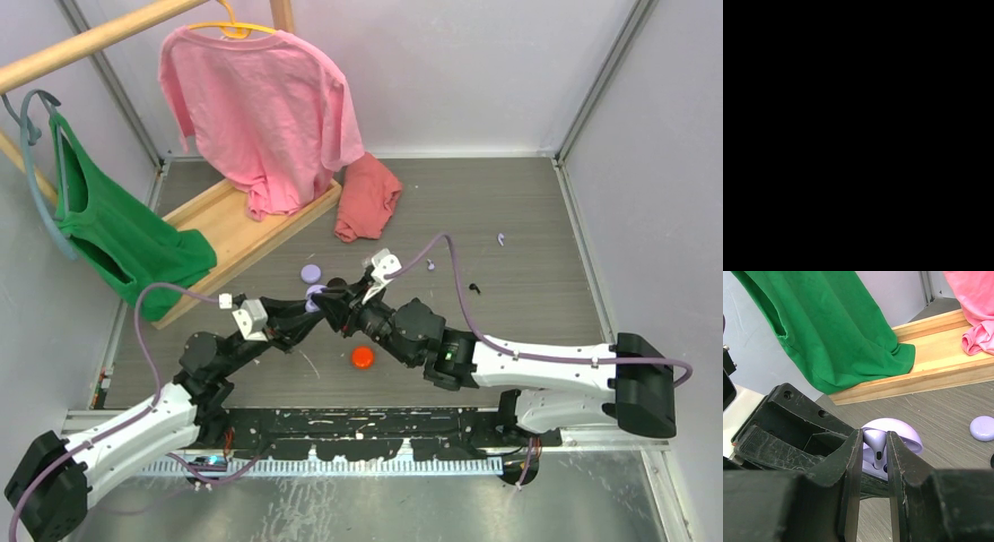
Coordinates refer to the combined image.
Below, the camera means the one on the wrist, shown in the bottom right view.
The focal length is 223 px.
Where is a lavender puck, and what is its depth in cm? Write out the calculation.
Location: (984, 428)
Edges: (985, 415), (985, 441)
Size in pixels = 441 - 415 = 26 px
Real size ≈ 4.7 cm
Distance from the camera = focal length * real size / size in pixels = 223 * 4.7 / 26 = 40.3 cm
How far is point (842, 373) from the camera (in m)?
0.55
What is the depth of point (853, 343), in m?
0.55
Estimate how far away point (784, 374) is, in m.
0.62
